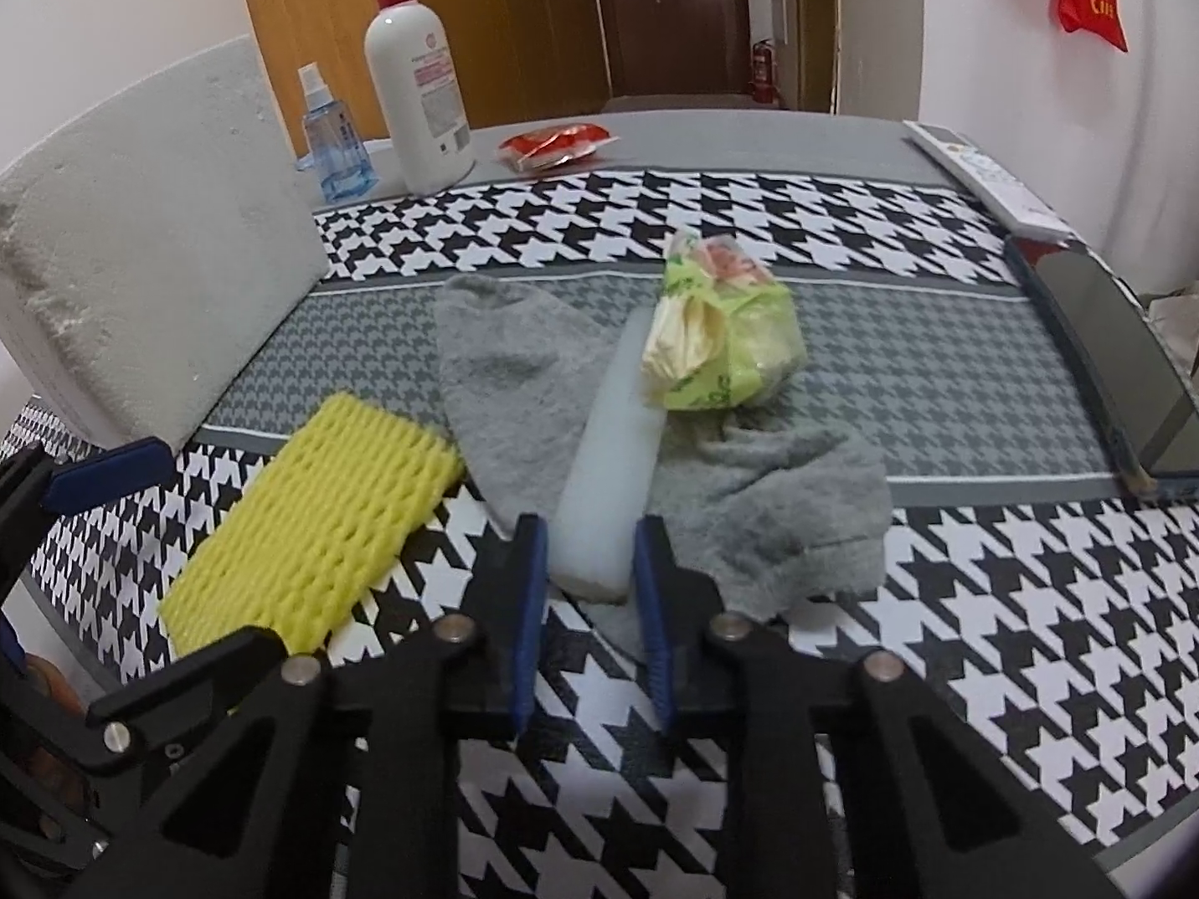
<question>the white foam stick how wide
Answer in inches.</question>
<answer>0.9 inches</answer>
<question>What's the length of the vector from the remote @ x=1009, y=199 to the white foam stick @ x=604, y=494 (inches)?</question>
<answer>12.0 inches</answer>
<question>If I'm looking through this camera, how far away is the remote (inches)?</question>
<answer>8.6 inches</answer>
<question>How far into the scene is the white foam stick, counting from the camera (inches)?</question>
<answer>5.2 inches</answer>
